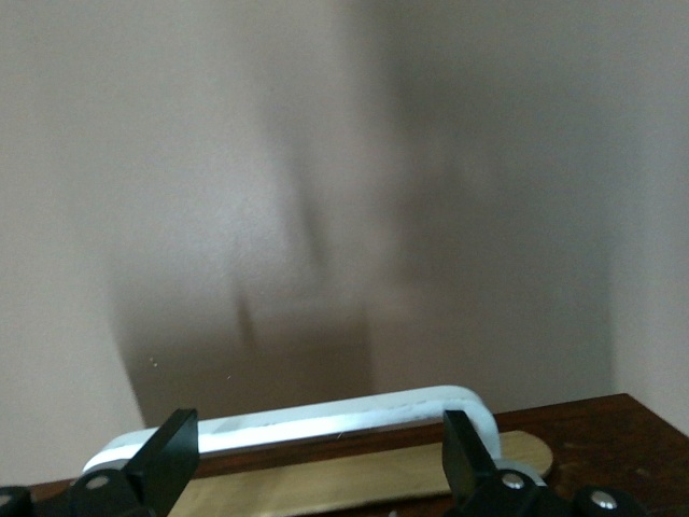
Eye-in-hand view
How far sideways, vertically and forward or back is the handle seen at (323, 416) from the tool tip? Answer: 0.001 m to the right; 0.003 m up; 0.003 m back
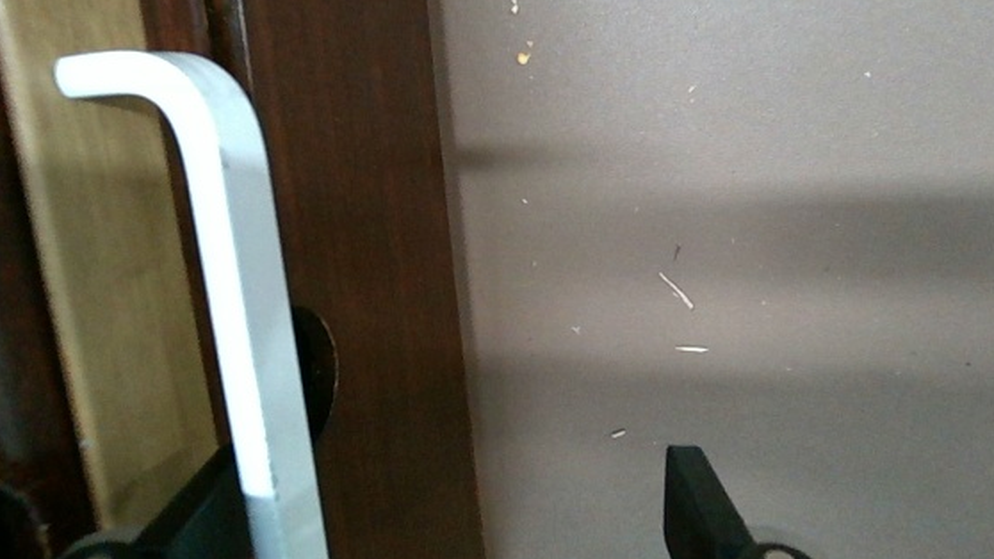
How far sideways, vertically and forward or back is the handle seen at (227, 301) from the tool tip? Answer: 0.038 m to the left; 0.049 m up; 0.042 m back
